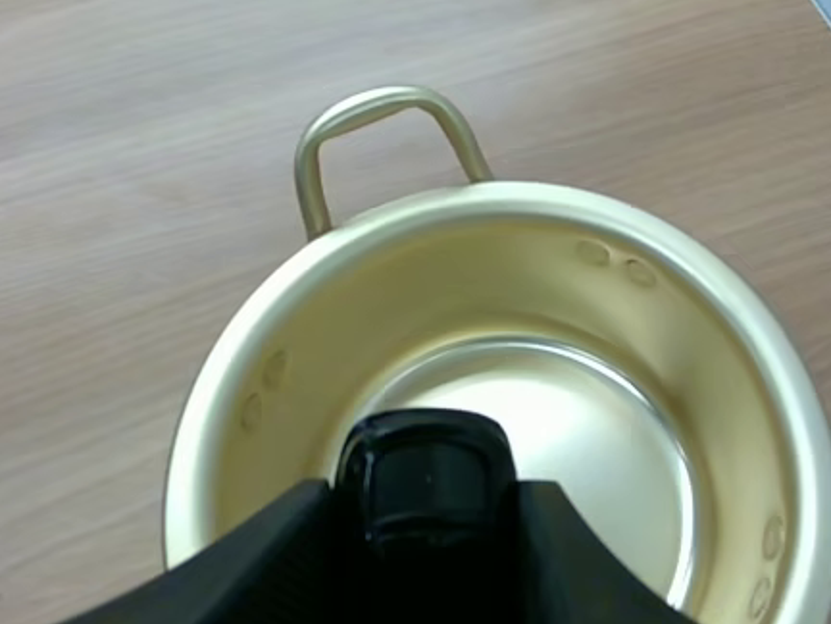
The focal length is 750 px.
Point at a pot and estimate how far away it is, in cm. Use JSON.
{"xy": [543, 309], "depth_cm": 24.3}
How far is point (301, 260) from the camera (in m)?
0.209
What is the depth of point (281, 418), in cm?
21.9
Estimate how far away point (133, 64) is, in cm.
33.6
